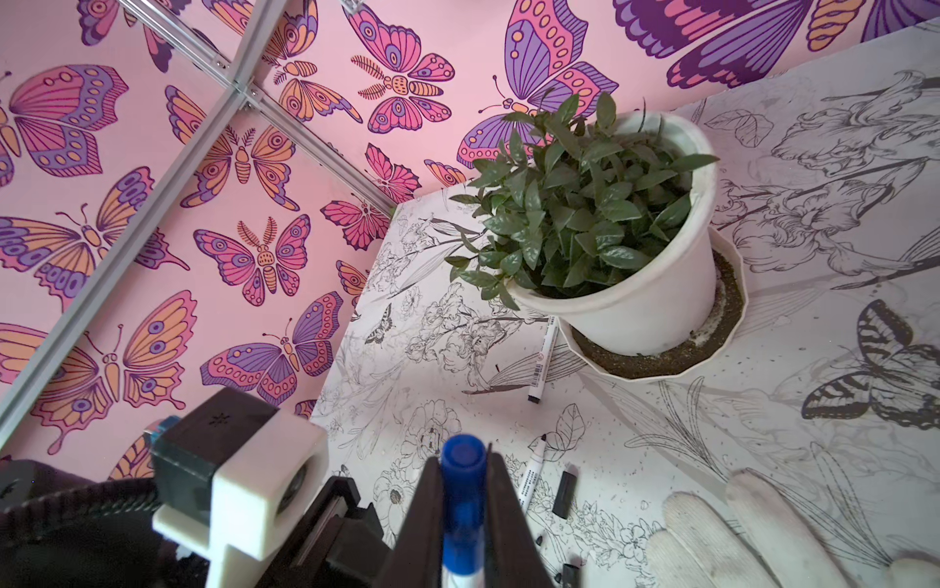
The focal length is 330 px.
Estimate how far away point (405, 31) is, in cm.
46.7
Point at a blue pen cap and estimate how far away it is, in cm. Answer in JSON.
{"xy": [465, 452], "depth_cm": 8.7}
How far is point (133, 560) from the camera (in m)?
0.146
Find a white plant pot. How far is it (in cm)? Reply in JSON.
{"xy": [638, 317], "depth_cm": 24.2}
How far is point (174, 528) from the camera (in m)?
0.111
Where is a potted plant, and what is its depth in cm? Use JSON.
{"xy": [595, 252], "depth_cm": 20.2}
